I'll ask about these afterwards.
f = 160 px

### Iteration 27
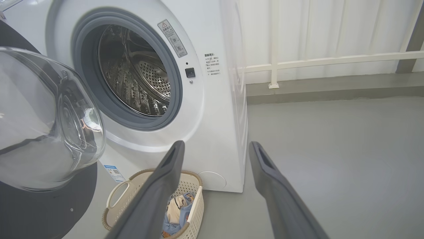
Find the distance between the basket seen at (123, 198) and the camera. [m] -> 0.518

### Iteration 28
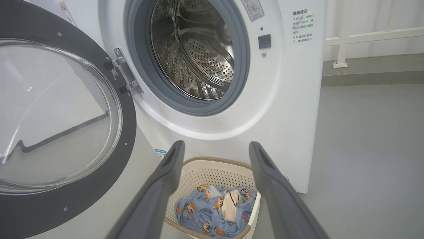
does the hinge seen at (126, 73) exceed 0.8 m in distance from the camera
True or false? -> False.
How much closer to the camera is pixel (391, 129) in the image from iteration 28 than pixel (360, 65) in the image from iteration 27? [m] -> 0.442
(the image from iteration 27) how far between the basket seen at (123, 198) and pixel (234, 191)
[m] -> 0.372
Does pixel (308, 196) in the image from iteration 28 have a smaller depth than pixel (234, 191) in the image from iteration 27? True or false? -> True.
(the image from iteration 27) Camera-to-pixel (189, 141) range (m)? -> 0.477
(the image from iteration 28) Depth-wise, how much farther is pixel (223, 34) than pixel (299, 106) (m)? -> 0.306
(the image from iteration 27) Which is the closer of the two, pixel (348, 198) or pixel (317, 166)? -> pixel (348, 198)
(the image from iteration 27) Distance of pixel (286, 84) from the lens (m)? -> 1.145
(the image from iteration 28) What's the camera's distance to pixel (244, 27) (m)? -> 0.288
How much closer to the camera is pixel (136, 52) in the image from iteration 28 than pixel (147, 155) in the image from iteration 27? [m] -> 0.138
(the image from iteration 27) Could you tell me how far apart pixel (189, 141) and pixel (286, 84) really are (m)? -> 0.947
